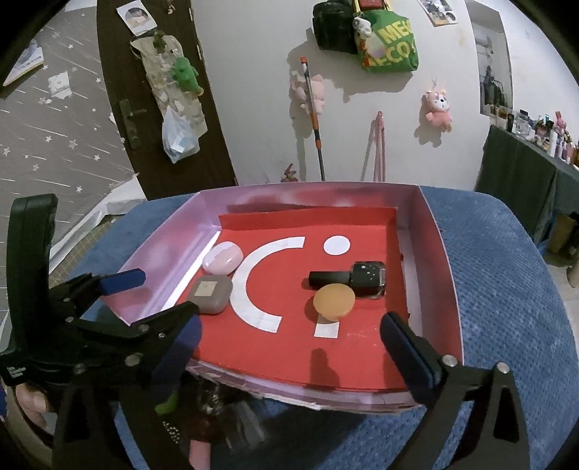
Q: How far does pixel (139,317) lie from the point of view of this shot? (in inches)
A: 8.8 in.
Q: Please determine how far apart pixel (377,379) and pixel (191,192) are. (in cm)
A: 128.8 cm.
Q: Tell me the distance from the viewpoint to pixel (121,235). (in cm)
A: 44.5 cm.
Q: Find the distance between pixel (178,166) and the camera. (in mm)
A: 1040 mm.
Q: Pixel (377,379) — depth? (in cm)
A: 14.3 cm.
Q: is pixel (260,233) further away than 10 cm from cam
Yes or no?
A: Yes.
